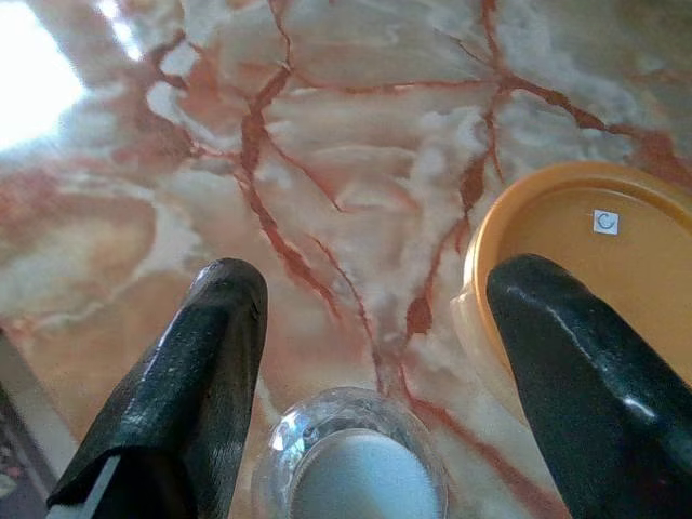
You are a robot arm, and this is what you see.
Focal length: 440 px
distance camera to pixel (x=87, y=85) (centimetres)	27.9
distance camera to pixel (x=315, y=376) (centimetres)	21.3
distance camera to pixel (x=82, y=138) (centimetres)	26.2
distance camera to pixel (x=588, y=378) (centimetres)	6.4
